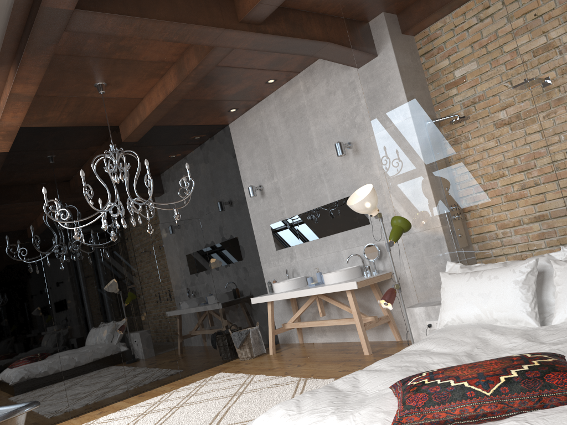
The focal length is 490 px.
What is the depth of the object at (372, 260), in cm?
538.8
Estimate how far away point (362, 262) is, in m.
5.470
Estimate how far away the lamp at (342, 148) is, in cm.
552.6
